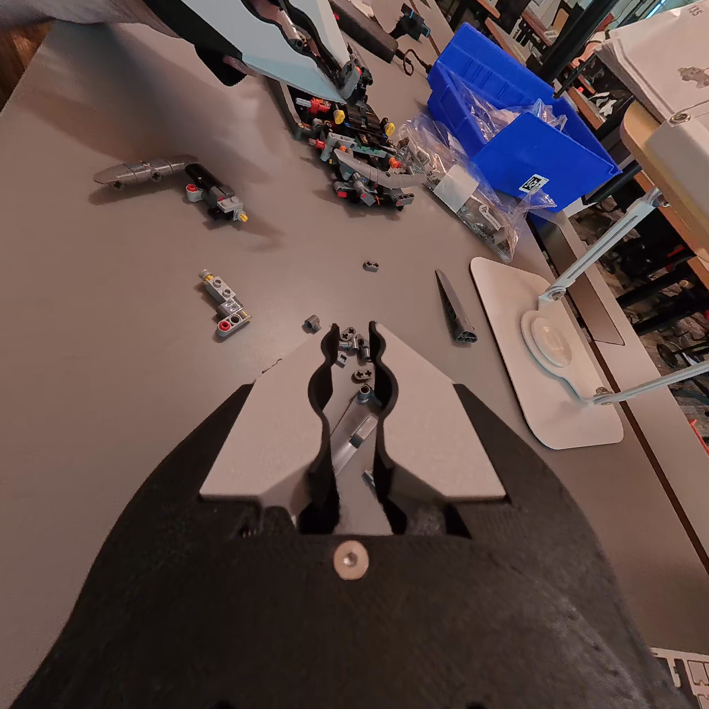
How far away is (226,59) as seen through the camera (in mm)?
196

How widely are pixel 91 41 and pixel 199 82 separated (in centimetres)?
7.7

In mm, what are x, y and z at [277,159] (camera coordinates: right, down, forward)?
(-72, -182, 277)

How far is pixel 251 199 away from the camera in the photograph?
0.791 feet

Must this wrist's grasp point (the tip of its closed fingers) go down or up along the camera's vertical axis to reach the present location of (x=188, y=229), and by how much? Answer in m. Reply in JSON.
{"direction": "up", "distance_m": 0.070}

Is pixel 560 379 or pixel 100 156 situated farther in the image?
pixel 560 379

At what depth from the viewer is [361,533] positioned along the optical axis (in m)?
0.168

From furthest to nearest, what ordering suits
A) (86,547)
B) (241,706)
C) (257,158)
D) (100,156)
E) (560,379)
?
(560,379), (257,158), (100,156), (86,547), (241,706)

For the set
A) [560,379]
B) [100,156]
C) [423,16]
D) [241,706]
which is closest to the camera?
[241,706]

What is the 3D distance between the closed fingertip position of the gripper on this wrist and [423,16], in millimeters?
1210

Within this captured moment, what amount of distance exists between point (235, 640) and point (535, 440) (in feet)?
0.963

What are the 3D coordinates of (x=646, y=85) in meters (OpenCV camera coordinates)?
(0.256, -0.236, 0.260)

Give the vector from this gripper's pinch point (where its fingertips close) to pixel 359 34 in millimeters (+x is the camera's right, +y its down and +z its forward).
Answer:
(9, -526, 350)

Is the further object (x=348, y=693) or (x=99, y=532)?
(x=99, y=532)

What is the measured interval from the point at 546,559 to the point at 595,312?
53.5cm

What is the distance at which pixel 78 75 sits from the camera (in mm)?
217

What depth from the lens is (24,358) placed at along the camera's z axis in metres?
0.136

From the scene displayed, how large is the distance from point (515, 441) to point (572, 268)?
1.155 ft

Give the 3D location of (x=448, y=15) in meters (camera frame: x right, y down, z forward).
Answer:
(1.255, -4.526, 3.974)

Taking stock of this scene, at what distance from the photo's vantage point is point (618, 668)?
0.039 meters

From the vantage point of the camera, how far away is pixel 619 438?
325 millimetres

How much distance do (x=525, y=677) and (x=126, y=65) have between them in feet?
1.319

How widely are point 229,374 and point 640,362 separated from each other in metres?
0.582

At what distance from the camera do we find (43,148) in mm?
182

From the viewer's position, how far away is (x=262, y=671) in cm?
3.9

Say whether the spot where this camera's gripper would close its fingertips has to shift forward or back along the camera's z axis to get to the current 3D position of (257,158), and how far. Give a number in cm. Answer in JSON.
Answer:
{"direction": "forward", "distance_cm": 11.4}

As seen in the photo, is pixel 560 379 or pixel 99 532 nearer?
pixel 99 532
